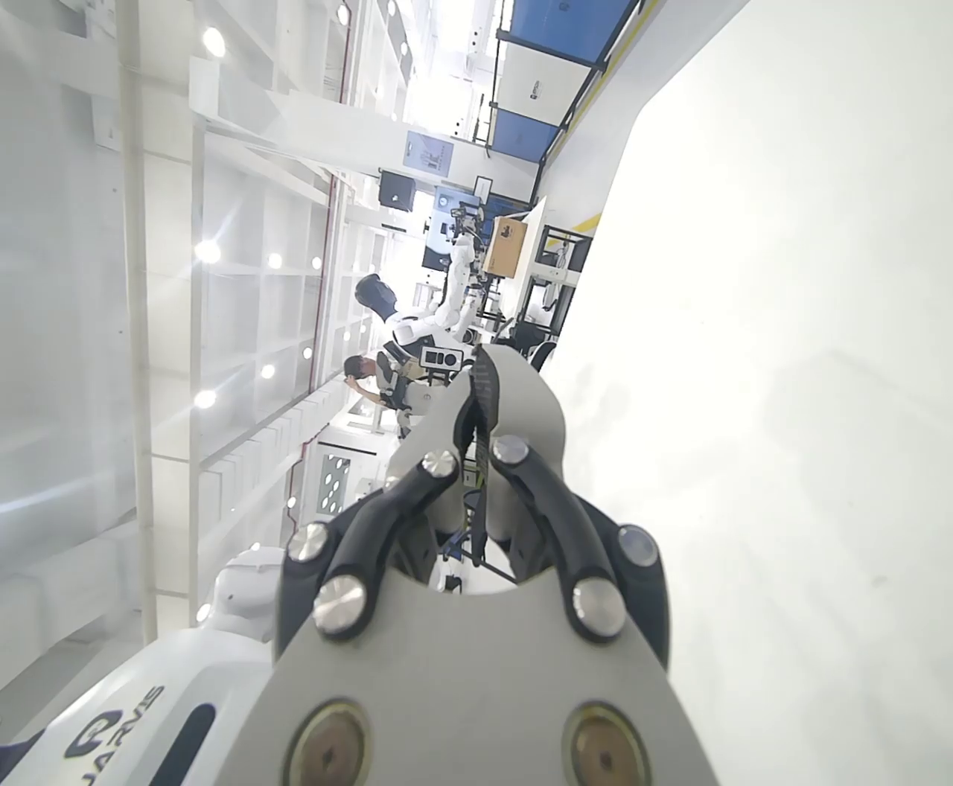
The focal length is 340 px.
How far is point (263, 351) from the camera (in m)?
4.438
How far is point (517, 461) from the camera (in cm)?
8.3
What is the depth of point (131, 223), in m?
2.865
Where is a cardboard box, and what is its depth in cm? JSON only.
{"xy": [504, 249], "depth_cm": 178.2}
